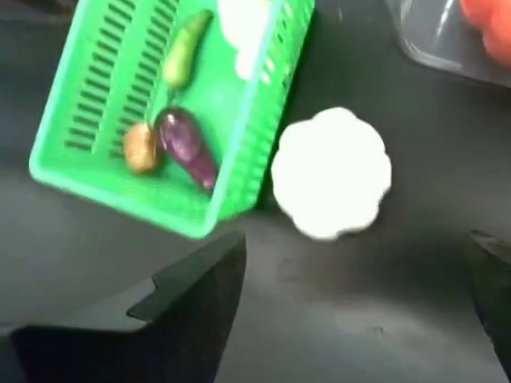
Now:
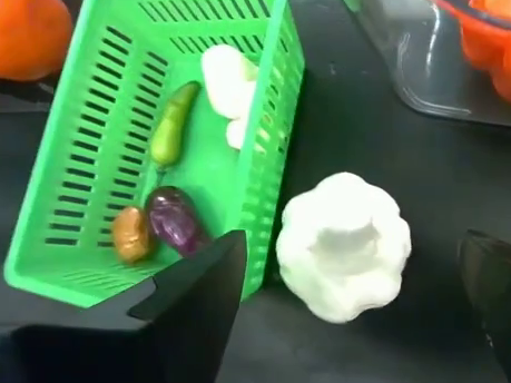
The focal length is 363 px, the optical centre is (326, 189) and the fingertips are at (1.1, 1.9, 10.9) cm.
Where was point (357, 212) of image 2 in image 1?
[347, 145]
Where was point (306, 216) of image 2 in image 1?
[301, 142]
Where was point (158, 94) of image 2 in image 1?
[172, 19]
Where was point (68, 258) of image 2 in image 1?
[83, 162]
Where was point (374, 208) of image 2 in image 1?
[362, 143]
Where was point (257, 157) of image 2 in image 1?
[262, 86]
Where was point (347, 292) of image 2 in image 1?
[330, 213]
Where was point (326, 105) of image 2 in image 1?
[330, 45]
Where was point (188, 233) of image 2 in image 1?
[193, 151]
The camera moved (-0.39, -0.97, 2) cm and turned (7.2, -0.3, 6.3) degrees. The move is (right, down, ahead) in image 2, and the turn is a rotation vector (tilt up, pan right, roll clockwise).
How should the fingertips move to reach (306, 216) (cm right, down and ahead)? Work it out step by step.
Match in image 1: (301, 142)
Lens distortion: small
With the camera's turn undone = (301, 142) rotated by (-7.2, 0.3, -6.3) degrees = (301, 191)
Disparity in y = 191 − 216 = -25 px
Pixels from centre = 191 − 189 = 2 px
Depth = (focal length × move down − pixels from centre × move ahead) / disparity = (363 × (-0.97) − 2 × 2) / (-25) = (-352.11 − 4) / (-25) = -356.11 / (-25) = 14.2 cm
Right of the camera = (x − centre x) × depth / focal length = (306 − 326) × 14.2 / 363 = -0.8 cm
Down from the camera = (y − centre y) × depth / focal length = (216 − 189) × 14.2 / 363 = 1.1 cm
From the fingertips = (right, down, depth) − fingertips = (-0.8, 1.1, 14.2) − (1.1, 1.9, 10.9) = (-1.9, -0.8, 3.3) cm
Between the fingers? no
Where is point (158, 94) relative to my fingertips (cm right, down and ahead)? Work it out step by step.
Match in image 1: (172, 19)
Lens distortion: small
With the camera's turn undone = (172, 19) rotated by (-7.2, 0.3, -6.3) degrees = (167, 89)
Disparity in x = 167 − 158 = 9 px, too small to triangulate
Depth by eye ≈ 21.8 cm
Right of the camera = (x − centre x) × depth / focal length = (158 − 326) × 21.8 / 363 = -10.1 cm
Down from the camera = (y − centre y) × depth / focal length = (94 − 189) × 21.8 / 363 = -5.7 cm
From the fingertips = (right, down, depth) − fingertips = (-10.1, -5.7, 21.8) − (1.1, 1.9, 10.9) = (-11.2, -7.6, 10.9) cm
Between the fingers? no
